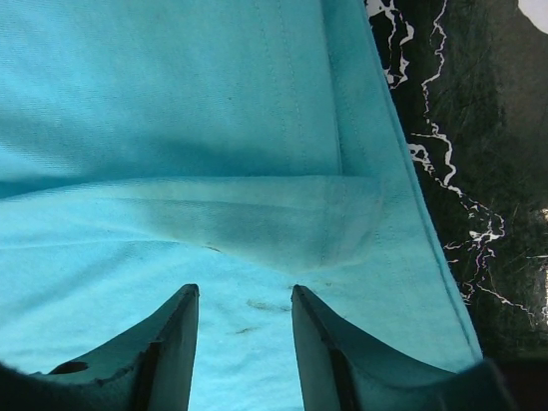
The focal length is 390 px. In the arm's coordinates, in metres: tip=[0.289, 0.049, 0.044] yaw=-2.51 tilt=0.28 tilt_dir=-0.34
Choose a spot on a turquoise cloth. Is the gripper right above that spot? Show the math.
Turquoise cloth: at (115, 140)
Spot straight below the gripper: (254, 247)
Gap right in the image ≈ -0.056 m
Gap up in the image ≈ 0.046 m
Image right, in the arm's axes = (cos(yaw), sin(yaw)) = (cos(-2.51), sin(-2.51)) = (-0.807, -0.590)
Image up, in the arm's axes = (-sin(yaw), cos(yaw)) = (0.590, -0.807)
Move = gap right · image right + gap up · image up = -0.056 · (-0.807, -0.590) + 0.046 · (0.590, -0.807) = (0.072, -0.004) m
Goal = tip + move = (0.289, 0.049) + (0.072, -0.004) = (0.361, 0.045) m
Distance to move = √(0.072² + (-0.004)²) = 0.072 m
Lined up (within 0.02 m)? 0.072 ≥ 0.02, so no
